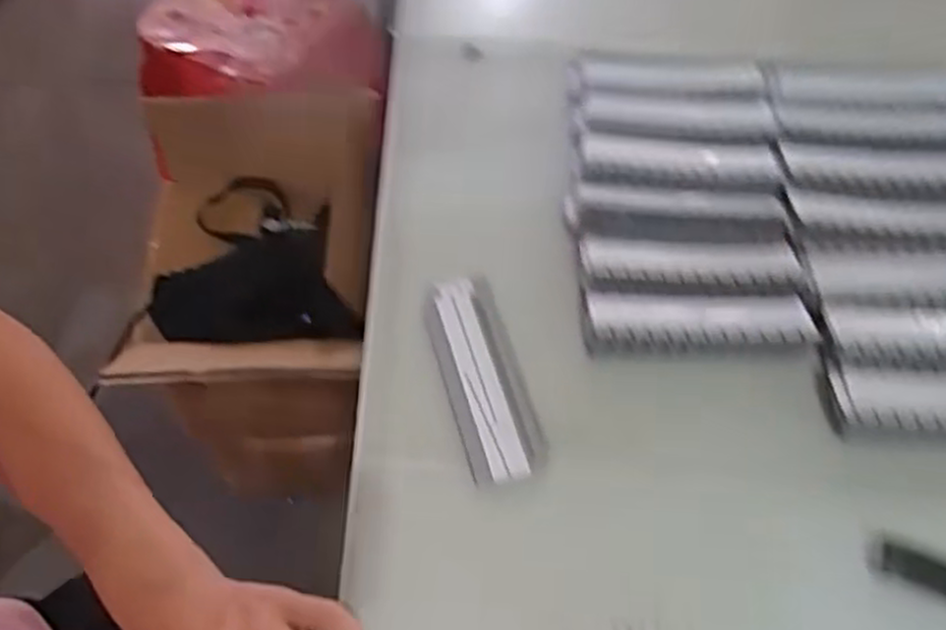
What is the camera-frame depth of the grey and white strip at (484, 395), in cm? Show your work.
Edge pixels: (450, 280), (518, 484)
Physical size parallel to the image plane ≈ 12.7 cm
Size in the image = √((518 − 450)² + (484 − 280)²) = 215 px
Focal length ≈ 770 px
Distance = focal length × physical size / size in the image = 770 × 12.7 / 215 = 45.5 cm
